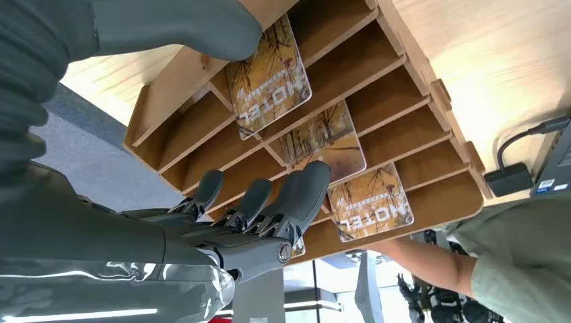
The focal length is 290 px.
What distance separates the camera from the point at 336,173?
16.1 centimetres
